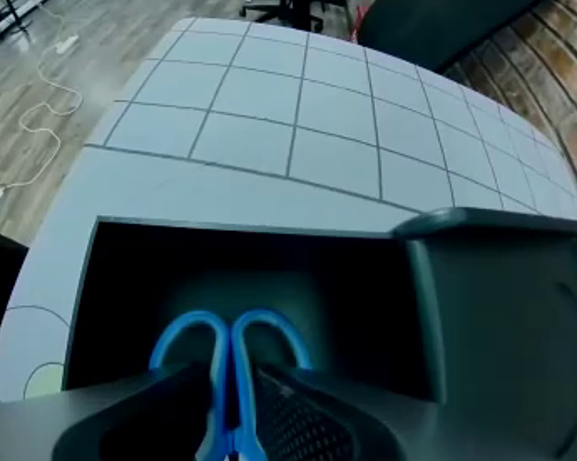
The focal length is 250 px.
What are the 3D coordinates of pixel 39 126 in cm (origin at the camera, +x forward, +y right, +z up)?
(92.8, -135.4, 62.5)

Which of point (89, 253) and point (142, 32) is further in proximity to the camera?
point (142, 32)

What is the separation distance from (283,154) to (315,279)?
0.294 ft

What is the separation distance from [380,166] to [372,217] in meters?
0.05

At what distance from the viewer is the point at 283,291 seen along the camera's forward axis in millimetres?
136

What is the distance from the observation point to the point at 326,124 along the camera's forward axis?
0.20m

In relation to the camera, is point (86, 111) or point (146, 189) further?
point (86, 111)

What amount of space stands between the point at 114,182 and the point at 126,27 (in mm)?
2328

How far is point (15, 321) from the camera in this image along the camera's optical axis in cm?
9.1

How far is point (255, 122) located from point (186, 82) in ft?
0.25

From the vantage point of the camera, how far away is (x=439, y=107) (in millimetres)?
248

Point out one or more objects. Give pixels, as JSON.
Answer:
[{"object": "open dark container", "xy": [119, 288]}]

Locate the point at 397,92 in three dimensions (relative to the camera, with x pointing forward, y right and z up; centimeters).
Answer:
(23.9, 11.4, 13.8)

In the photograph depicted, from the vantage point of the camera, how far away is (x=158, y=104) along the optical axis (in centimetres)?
17.4

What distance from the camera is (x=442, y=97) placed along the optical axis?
0.26 meters

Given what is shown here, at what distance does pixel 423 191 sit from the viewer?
0.19 meters

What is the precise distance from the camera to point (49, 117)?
3.160 ft

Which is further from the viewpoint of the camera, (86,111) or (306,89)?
(86,111)
